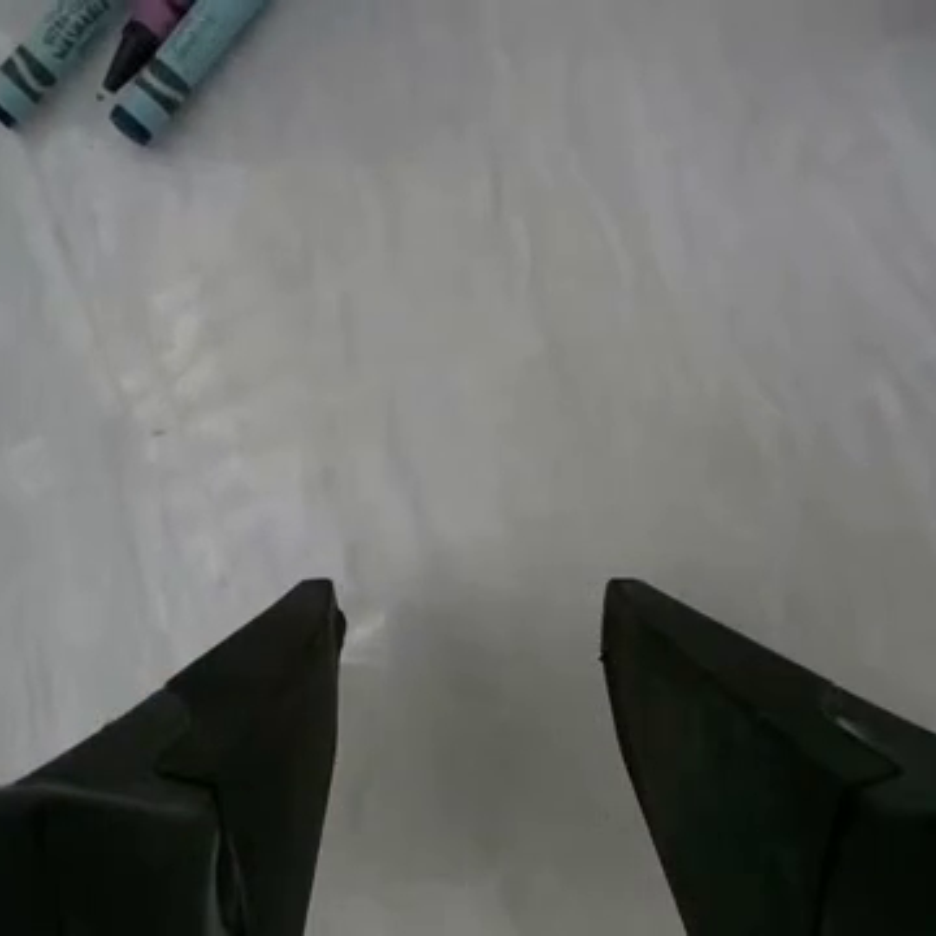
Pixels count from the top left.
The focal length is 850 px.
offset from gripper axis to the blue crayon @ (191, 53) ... 4.9 cm left; 7.6 cm up
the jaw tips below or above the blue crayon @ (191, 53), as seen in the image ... below
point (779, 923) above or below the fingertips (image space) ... below
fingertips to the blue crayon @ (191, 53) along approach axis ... 8.1 cm
